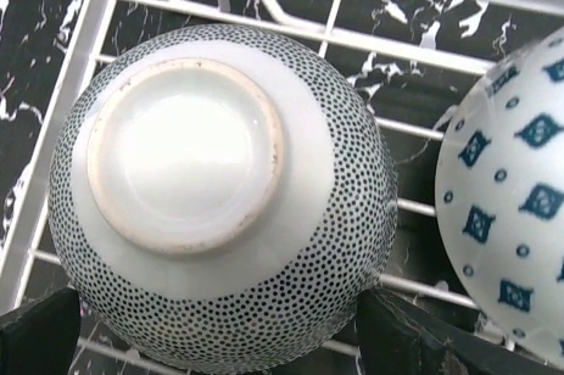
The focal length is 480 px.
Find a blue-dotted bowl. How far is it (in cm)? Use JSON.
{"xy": [534, 174], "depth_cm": 11.9}
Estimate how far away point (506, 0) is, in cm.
16.2
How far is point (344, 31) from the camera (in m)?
0.218
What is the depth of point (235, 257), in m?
0.116
